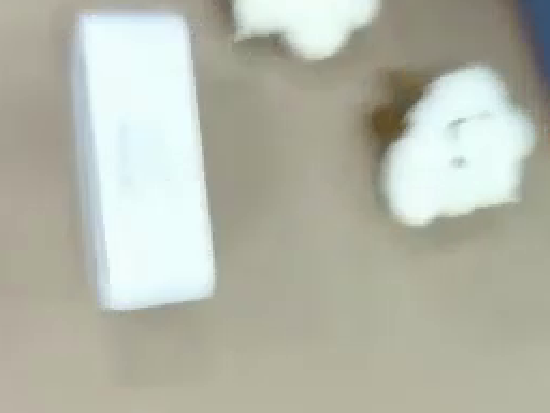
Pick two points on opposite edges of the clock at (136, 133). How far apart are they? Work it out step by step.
Actual size ~ 13.4 cm
Endpoints: (123, 11), (156, 306)
Size in the image = sqrt((156 - 123)**2 + (306 - 11)**2) = 297 px
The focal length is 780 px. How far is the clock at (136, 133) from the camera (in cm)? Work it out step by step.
Distance from the camera = focal length * actual size / size in the image = 780 * 13.4 / 297 = 35.2 cm
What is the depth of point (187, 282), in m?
0.341
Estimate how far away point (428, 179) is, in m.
0.421
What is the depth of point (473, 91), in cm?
43.6
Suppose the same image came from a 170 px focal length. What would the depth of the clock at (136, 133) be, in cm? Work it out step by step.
Distance from the camera = focal length * actual size / size in the image = 170 * 13.4 / 297 = 7.7 cm
